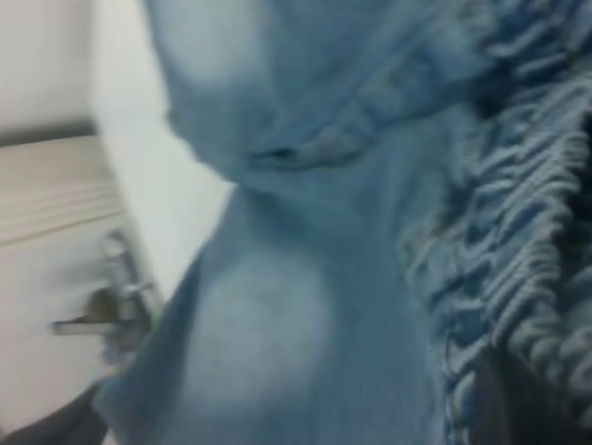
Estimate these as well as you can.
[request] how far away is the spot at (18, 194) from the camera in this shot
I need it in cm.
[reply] 109 centimetres or so.
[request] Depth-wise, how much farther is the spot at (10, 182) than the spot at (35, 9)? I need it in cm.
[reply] 29 centimetres more distance.
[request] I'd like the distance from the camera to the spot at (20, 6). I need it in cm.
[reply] Somewhere near 78 centimetres.
